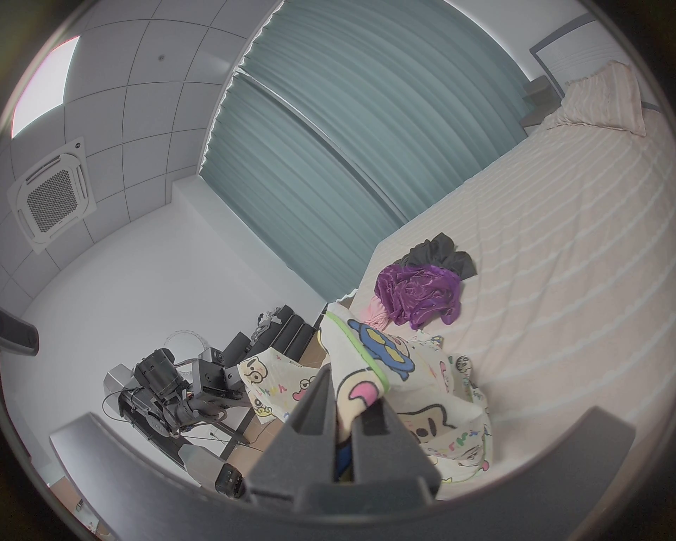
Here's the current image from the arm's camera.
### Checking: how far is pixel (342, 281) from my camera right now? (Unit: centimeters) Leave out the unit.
236.0

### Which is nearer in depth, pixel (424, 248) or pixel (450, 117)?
pixel (424, 248)

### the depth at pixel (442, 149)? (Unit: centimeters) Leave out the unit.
115.5

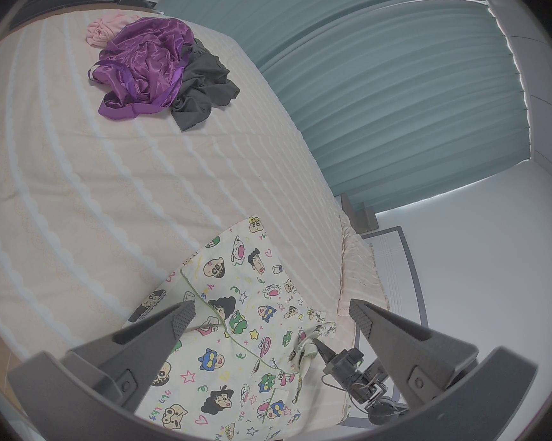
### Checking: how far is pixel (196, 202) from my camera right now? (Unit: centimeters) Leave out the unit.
29.4

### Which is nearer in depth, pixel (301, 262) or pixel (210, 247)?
pixel (210, 247)

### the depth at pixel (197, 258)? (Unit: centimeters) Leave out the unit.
26.2

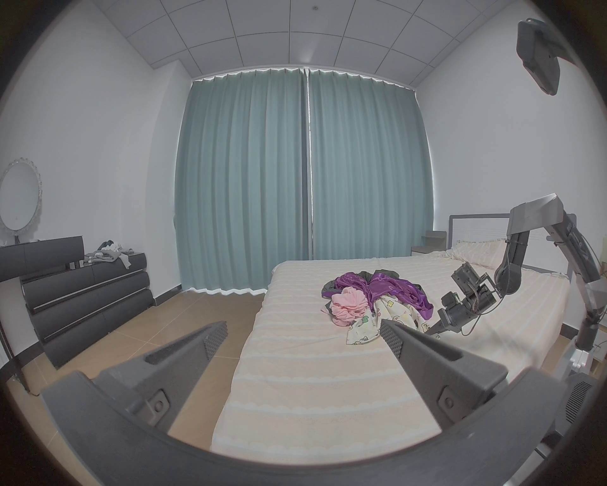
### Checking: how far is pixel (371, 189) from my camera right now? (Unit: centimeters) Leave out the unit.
174.1

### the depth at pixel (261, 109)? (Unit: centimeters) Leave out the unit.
154.9

